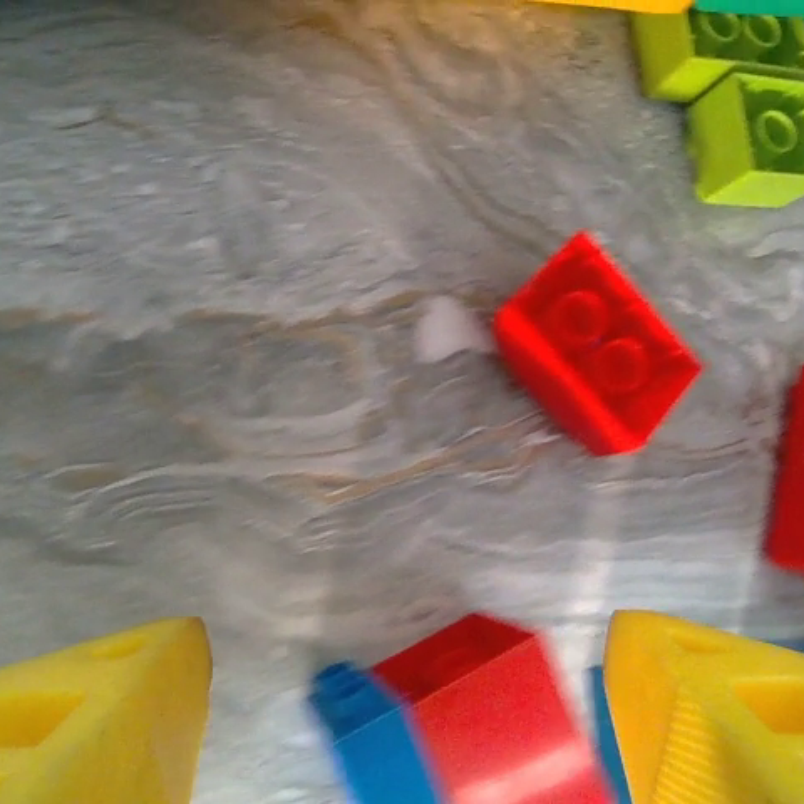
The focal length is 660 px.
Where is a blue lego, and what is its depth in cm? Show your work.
Position in the image: (374, 741)
Edges: (333, 756), (409, 724)
Size in pixels = sqrt((409 - 333)^2 + (756 - 724)^2) = 82 px
True size ≈ 1.5 cm
Depth = focal length * true size / size in pixels = 660 * 1.5 / 82 = 12.1 cm
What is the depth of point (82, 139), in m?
0.15
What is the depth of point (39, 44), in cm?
15.4
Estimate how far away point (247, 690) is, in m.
0.14
